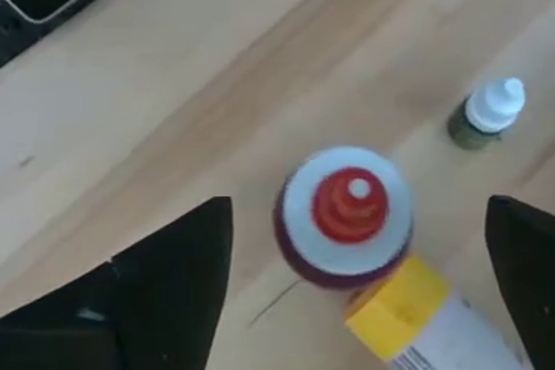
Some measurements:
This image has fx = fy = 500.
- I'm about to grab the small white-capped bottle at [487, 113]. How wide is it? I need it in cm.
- 1.7 cm.
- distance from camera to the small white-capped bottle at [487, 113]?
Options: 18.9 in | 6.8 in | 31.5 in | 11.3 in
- 6.8 in
